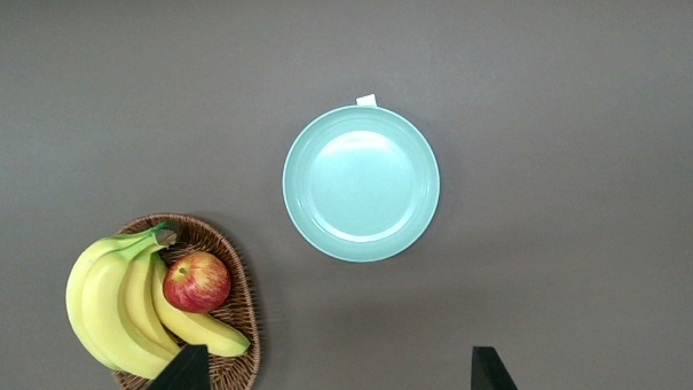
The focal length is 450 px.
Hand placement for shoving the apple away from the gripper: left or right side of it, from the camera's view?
right
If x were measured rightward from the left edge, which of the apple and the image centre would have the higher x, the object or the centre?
the centre
